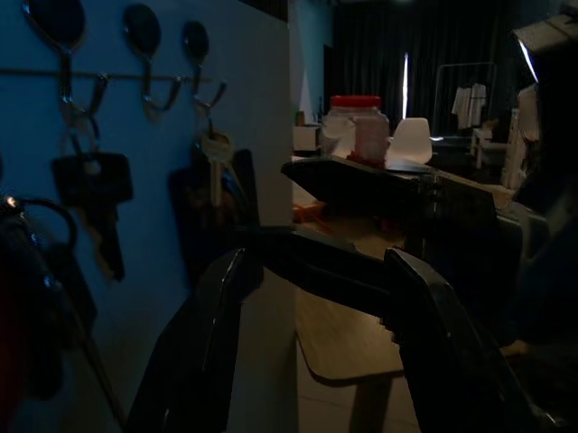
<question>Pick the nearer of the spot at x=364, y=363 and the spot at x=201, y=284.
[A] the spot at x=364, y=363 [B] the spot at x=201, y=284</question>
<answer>B</answer>
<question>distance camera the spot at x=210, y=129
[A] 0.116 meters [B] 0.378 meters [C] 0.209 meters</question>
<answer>C</answer>
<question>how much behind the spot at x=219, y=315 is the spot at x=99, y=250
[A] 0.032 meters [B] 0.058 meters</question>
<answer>B</answer>
